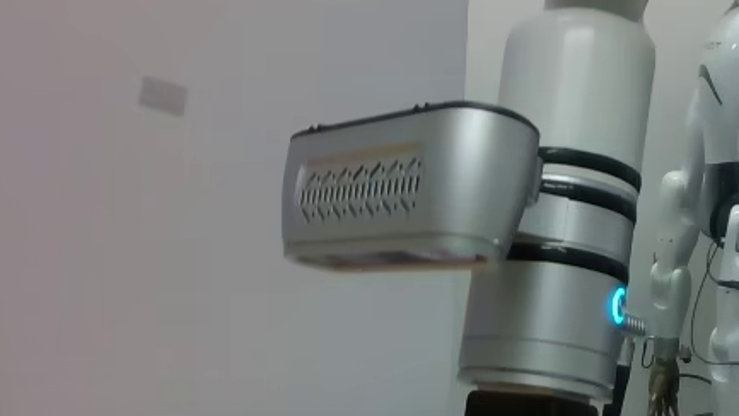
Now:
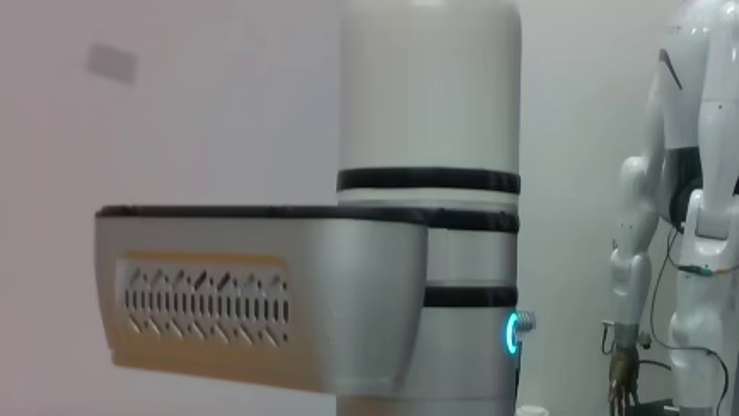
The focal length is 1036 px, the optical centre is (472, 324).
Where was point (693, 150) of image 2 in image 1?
[733, 165]
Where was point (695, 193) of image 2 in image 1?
[735, 208]
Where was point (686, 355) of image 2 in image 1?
[727, 370]
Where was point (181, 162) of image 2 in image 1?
[229, 190]
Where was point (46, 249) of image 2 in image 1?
[100, 274]
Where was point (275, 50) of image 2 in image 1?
[320, 81]
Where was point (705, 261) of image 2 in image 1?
out of view
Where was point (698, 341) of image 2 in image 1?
out of view
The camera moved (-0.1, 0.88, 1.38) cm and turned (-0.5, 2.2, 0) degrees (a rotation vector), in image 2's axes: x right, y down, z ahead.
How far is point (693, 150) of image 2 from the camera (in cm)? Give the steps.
Same point in image 1: (733, 165)
Lens distortion: small
With the camera's turn undone = (733, 165) rotated by (0.5, -2.2, 0) degrees = (691, 157)
Parallax in y = 157 - 150 = 7 px, too small to triangulate
Estimated depth: about 192.2 cm
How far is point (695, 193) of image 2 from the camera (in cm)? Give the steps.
Same point in image 1: (735, 208)
Lens distortion: small
With the camera's turn undone = (735, 208) rotated by (0.5, -2.2, 0) degrees = (693, 200)
Parallax in y = 200 - 193 = 7 px, too small to triangulate
Estimated depth: about 177.7 cm
